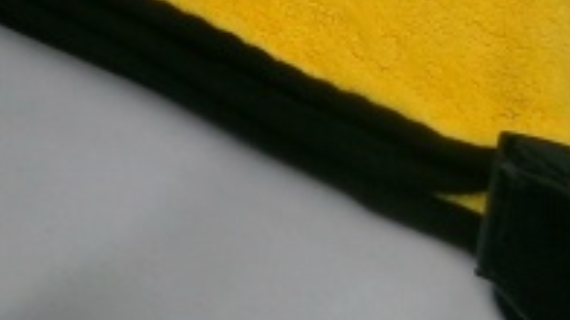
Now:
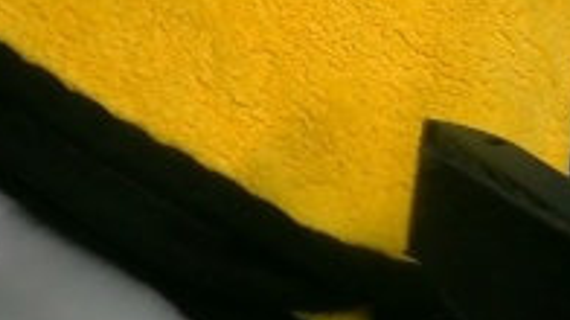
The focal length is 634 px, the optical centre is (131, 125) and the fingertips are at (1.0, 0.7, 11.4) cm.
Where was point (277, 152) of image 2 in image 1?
[416, 97]
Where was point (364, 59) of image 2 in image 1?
[458, 40]
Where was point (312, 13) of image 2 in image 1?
[417, 12]
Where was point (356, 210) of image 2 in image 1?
[475, 131]
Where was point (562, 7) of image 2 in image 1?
out of view
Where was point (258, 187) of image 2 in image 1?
[411, 115]
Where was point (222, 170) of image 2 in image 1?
[386, 105]
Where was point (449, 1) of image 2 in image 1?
[507, 1]
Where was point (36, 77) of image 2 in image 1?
[254, 53]
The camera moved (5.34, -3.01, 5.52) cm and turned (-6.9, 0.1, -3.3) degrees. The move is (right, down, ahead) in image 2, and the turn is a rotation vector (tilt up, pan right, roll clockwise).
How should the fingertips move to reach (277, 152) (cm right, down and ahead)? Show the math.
In image 1: (416, 97)
Lens distortion: small
Without the rotation = (416, 97) rotated by (6.9, -0.1, 3.3) degrees = (421, 37)
Disparity in x = 421 − 277 = 144 px
Pixels from centre = 421 − 131 = 290 px
Depth = (focal length × move right − pixels from centre × move ahead) ÷ disparity = (634 × 5.34 − 290 × 5.52) ÷ 144 = (3385.56 − 1600.8) ÷ 144 = 1784.76 ÷ 144 = 12.4 cm
Right of the camera = (x − centre x) × depth ÷ focal length = (277 − 131) × 12.4 ÷ 634 = 2.9 cm
Down from the camera = (y − centre y) × depth ÷ focal length = (152 − 125) × 12.4 ÷ 634 = 0.5 cm
Offset = (right, down, depth) − fingertips = (2.9, 0.5, 12.4) − (1.0, 0.7, 11.4) = (1.9, -0.2, 1.0) cm
Would the fingertips close on that exact spot? maybe
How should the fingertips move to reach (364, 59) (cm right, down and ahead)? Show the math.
In image 1: (458, 40)
Lens distortion: small
Without the rotation = (458, 40) rotated by (6.9, -0.1, 3.3) degrees = (470, -20)
Disparity in x = 470 − 364 = 106 px
Pixels from centre = 470 − 131 = 339 px
Depth = (focal length × move right − pixels from centre × move ahead) ÷ disparity = (634 × 5.34 − 339 × 5.52) ÷ 106 = (3385.56 − 1871.28) ÷ 106 = 1514.28 ÷ 106 = 14.3 cm
Right of the camera = (x − centre x) × depth ÷ focal length = (364 − 131) × 14.3 ÷ 634 = 5.3 cm
Down from the camera = (y − centre y) × depth ÷ focal length = (59 − 125) × 14.3 ÷ 634 = -1.5 cm
Offset = (right, down, depth) − fingertips = (5.3, -1.5, 14.3) − (1.0, 0.7, 11.4) = (4.3, -2.2, 2.9) cm
Would the fingertips close on that exact spot? no
